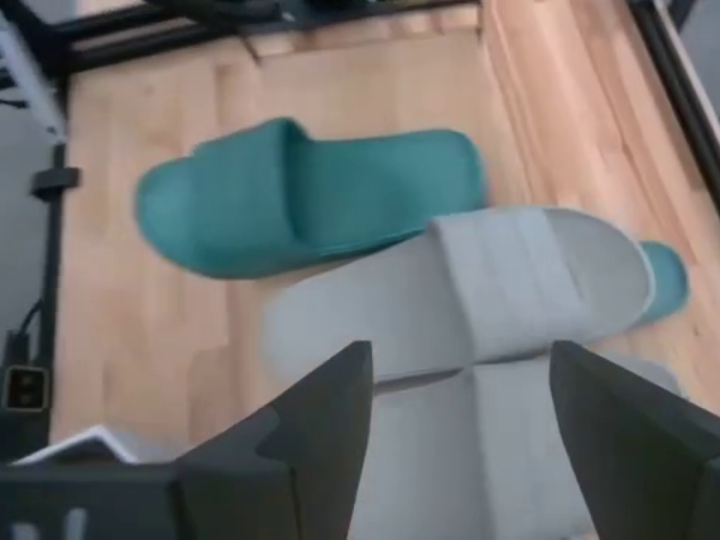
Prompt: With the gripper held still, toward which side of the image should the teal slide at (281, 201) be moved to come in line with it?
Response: right

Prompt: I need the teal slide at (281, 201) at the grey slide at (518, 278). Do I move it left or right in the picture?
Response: right

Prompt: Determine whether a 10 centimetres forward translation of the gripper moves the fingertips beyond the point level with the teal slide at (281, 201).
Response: No.

